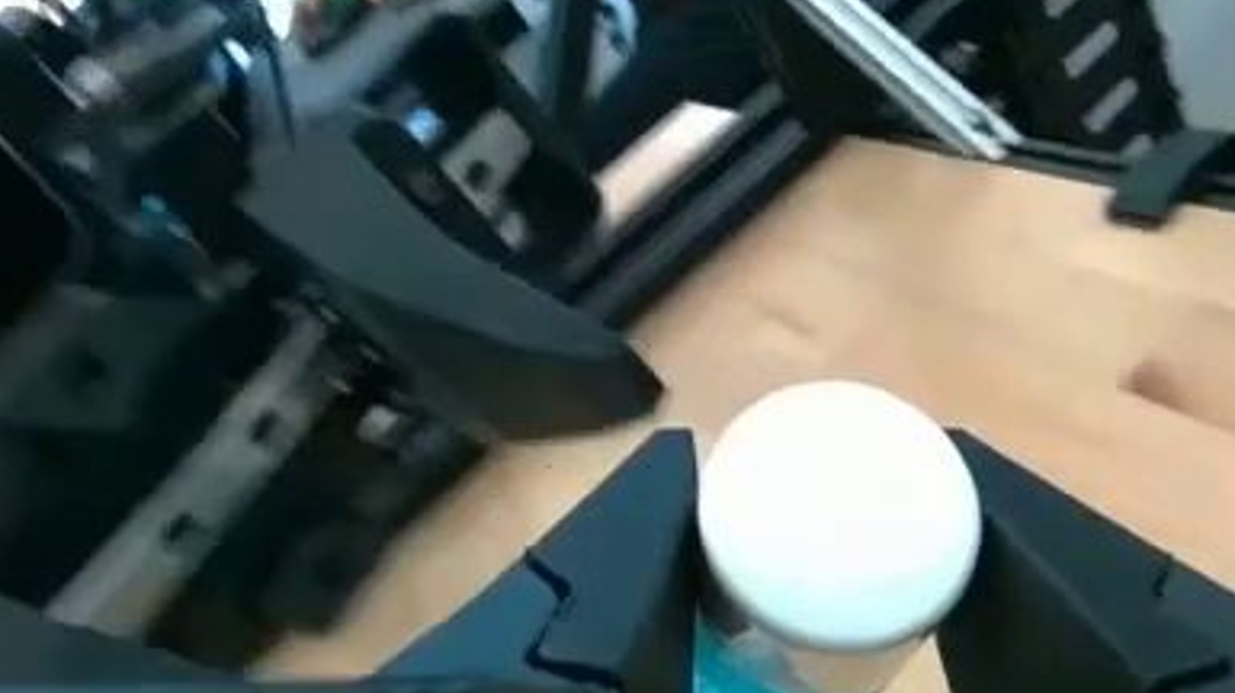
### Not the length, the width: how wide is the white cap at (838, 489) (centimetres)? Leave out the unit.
2.3

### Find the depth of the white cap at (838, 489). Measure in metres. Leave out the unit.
0.087

